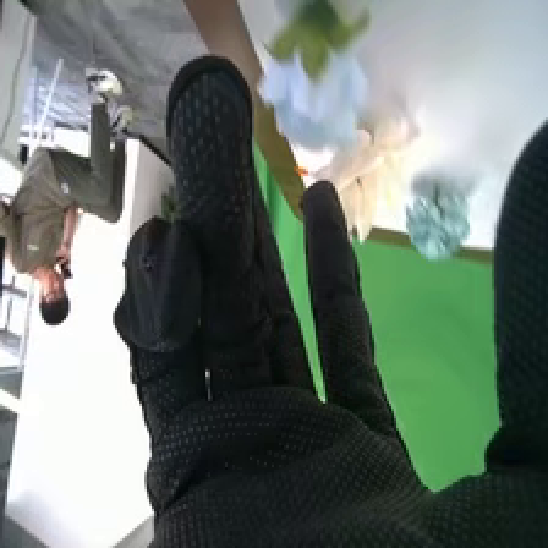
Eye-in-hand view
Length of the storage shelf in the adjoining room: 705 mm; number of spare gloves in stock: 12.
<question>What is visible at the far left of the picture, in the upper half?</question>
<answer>It is a person who appears upside down in the image.</answer>
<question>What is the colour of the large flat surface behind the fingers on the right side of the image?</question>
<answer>The surface is green.</answer>
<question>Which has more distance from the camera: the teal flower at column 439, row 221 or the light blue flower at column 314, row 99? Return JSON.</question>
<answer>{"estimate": "teal flower"}</answer>
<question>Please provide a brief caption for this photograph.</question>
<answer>Black gripper fingers near artificial-looking flowers</answer>
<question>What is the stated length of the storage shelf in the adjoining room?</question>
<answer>The stated length of the storage shelf is 705 mm.</answer>
